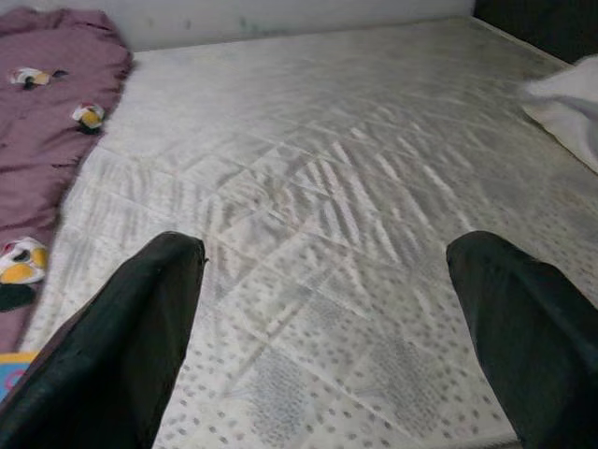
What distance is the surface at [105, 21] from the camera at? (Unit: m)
The estimated depth of the surface at [105, 21] from the camera is 1.138 m.

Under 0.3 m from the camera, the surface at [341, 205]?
no

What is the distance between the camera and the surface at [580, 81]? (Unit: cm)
The camera is separated from the surface at [580, 81] by 68.3 cm.

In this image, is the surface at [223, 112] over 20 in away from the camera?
yes

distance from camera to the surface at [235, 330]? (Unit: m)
From where the picture was taken, the surface at [235, 330] is about 0.459 m away.

